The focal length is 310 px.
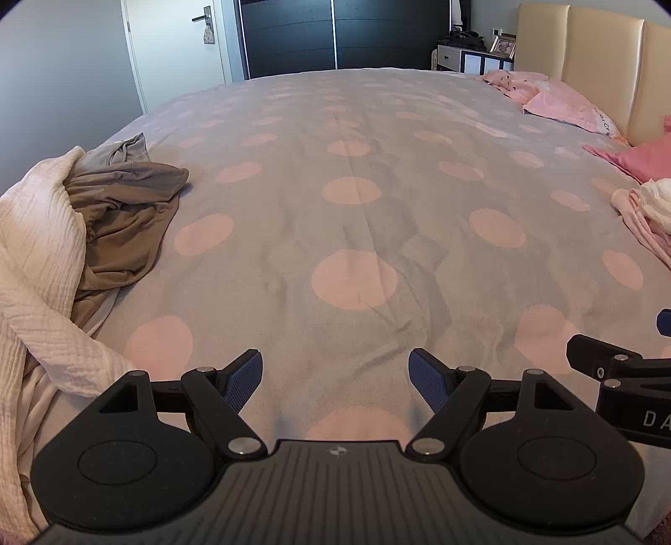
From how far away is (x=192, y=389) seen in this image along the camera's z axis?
8.0 cm

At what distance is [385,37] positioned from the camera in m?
1.82

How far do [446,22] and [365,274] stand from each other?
8.417 feet

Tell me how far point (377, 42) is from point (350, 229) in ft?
7.67

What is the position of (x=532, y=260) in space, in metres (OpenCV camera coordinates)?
(0.200, -0.021, 0.278)

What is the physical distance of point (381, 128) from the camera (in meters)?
0.56

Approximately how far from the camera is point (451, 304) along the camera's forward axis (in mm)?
244

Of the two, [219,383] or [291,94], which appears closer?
[219,383]

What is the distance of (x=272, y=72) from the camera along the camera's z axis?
79.33 inches

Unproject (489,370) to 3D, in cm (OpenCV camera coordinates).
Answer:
(10.7, 6.3, 19.7)

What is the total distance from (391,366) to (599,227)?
0.37 meters

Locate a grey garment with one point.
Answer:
[130, 149]

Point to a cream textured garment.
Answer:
(38,268)

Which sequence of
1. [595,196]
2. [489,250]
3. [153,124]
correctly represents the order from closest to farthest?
[489,250], [595,196], [153,124]

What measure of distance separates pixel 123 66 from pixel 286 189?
258.6 cm

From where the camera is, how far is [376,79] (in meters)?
1.04

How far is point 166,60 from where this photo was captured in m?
1.75

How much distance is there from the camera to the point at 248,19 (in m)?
1.68

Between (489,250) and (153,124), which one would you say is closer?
(489,250)

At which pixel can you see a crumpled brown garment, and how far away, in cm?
[126,210], 32.8 cm
